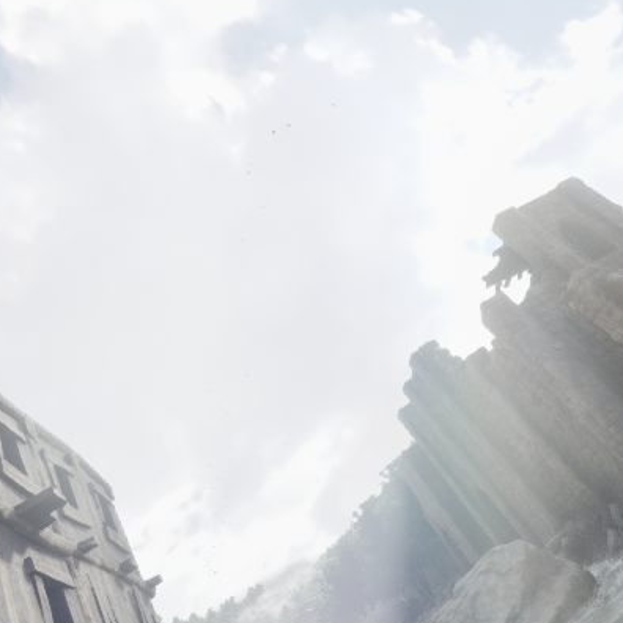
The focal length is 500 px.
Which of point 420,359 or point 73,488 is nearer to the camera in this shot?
point 73,488

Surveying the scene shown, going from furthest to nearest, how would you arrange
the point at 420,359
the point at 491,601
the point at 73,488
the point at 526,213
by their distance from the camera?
the point at 420,359, the point at 526,213, the point at 491,601, the point at 73,488

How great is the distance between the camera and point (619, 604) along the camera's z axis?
56.2ft

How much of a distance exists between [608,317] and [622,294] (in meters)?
0.99

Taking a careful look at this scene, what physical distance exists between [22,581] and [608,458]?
2233cm

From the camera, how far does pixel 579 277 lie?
18372mm

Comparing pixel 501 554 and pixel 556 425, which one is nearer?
pixel 501 554

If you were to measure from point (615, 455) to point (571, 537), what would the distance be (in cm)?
564

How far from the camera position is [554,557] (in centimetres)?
1926

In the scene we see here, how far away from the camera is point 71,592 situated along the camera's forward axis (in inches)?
329

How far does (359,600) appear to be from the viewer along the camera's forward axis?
72.8m

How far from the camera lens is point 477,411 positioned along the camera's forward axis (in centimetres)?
3047

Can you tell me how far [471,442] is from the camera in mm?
33301

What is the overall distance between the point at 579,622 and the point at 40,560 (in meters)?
16.7

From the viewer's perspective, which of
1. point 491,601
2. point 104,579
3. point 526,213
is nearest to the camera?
point 104,579

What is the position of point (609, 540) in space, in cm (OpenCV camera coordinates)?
(1186, 888, 2099)

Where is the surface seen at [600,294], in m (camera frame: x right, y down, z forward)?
(10.35, -0.71, 17.92)

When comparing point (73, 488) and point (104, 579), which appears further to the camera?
point (73, 488)

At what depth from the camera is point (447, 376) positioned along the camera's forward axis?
104ft

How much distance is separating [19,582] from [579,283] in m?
18.4

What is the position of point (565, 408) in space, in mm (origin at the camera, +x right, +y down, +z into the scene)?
(11281, 4102, 22768)

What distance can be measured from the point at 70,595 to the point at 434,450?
114ft

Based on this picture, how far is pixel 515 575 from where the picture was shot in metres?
19.3
